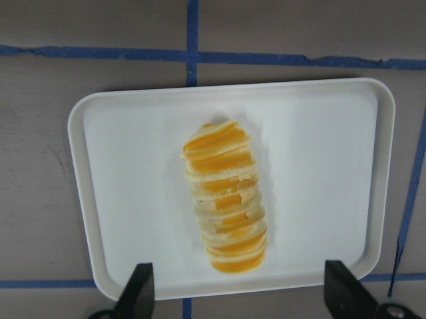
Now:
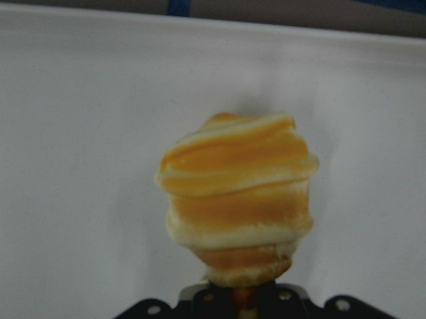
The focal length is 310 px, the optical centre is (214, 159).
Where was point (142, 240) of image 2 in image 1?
[185, 195]
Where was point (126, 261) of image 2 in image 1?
[178, 208]
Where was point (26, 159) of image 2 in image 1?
[123, 160]
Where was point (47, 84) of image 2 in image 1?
[131, 122]
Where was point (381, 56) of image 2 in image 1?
[293, 87]
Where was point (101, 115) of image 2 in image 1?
[159, 134]
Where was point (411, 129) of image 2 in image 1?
[316, 120]
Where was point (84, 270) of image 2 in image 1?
[157, 216]
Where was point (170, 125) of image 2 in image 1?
[193, 134]
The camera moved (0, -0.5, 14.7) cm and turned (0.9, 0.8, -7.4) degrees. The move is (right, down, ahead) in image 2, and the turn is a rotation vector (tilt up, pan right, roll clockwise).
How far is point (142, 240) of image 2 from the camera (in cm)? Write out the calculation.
In image 1: (185, 195)
Lens distortion: small
With the camera's turn undone = (185, 195) rotated by (-0.9, -0.8, 7.4) degrees = (176, 196)
Shift in y = 196 - 240 = -44 px
Pixels from centre = 196 - 159 = 37 px
Depth = (focal length × move down - pixels from centre × move ahead) / shift = (310 × (-0.5) - 37 × 14.7) / (-44) = (-155 - 543.9) / (-44) = -698.9 / (-44) = 15.9 cm
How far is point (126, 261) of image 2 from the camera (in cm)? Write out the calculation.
In image 1: (178, 208)
Lens distortion: small
With the camera's turn undone = (178, 208) rotated by (-0.9, -0.8, 7.4) degrees = (167, 208)
Shift in y = 208 - 261 = -53 px
Pixels from centre = 208 - 159 = 49 px
Depth = (focal length × move down - pixels from centre × move ahead) / shift = (310 × (-0.5) - 49 × 14.7) / (-53) = (-155 - 720.3) / (-53) = -875.3 / (-53) = 16.5 cm
